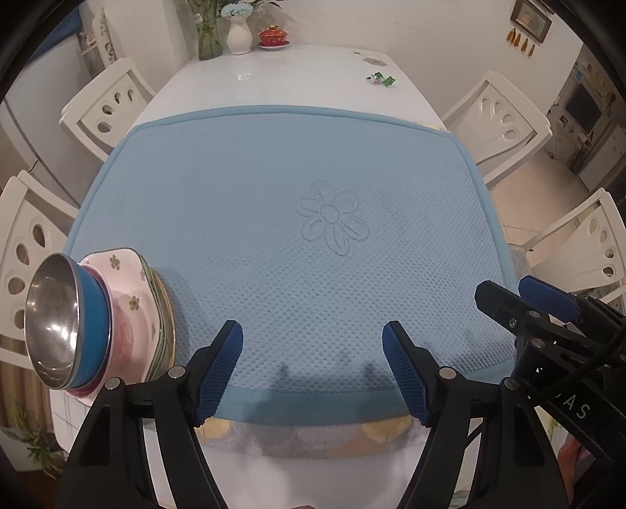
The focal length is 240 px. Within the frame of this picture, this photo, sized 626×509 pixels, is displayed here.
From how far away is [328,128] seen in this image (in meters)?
0.372

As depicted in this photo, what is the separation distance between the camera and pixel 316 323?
0.798 feet

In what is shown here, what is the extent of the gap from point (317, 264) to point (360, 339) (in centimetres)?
9.5

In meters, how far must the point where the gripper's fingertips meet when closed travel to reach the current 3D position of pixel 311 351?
0.115

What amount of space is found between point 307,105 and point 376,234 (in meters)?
0.324

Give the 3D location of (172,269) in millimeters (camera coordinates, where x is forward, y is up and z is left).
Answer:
(256, -10, 166)

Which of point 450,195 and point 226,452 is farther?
point 450,195

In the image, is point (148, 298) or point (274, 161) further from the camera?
point (274, 161)

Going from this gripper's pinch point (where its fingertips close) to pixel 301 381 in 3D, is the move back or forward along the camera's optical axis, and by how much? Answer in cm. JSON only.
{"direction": "forward", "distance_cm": 8.7}

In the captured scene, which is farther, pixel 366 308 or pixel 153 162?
pixel 153 162

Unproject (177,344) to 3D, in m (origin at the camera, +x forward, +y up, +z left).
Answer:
(0.222, -0.091, 0.145)

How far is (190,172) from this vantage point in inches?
12.54

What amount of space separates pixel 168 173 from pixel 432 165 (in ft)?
1.447

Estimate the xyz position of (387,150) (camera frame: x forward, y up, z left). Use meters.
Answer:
(0.358, 0.185, -0.128)

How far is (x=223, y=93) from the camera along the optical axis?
17.38 inches

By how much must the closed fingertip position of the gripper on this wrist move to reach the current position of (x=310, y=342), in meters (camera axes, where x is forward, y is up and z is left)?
(0.104, -0.047, 0.000)

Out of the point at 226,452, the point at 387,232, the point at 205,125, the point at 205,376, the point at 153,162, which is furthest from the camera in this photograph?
the point at 205,125

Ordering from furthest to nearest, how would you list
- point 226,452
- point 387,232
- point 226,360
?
point 387,232, point 226,452, point 226,360

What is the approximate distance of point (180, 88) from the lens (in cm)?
47.1

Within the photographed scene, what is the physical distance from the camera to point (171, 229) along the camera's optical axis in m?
0.278

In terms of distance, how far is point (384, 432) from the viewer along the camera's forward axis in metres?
0.198

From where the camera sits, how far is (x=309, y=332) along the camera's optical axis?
0.784ft

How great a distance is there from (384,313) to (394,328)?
0.506ft

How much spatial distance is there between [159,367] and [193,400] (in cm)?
15.7

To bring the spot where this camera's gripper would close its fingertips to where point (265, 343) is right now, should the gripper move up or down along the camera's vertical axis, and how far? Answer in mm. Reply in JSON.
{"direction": "down", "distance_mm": 49}

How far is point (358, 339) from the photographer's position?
0.782 ft

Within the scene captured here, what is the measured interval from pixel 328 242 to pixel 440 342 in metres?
0.179
